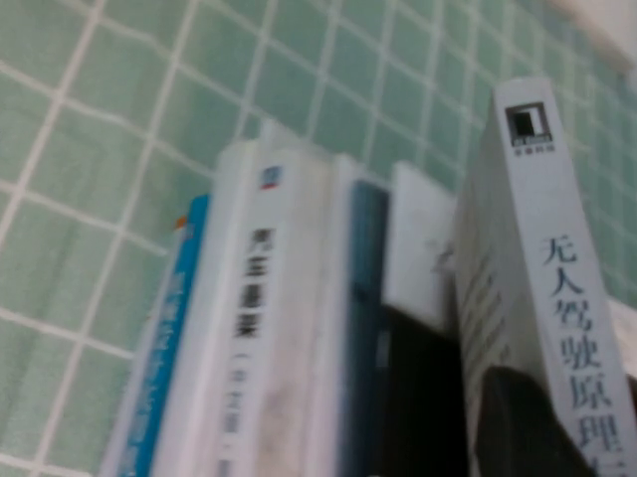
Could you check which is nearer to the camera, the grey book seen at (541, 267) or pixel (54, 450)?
The grey book seen at (541, 267) is nearer.
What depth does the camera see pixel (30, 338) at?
That's 0.255 metres.
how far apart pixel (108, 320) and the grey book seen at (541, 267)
approx 0.210 metres
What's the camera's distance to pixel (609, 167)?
I'd say 0.562 metres.
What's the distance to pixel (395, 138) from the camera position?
The depth is 0.415 metres.
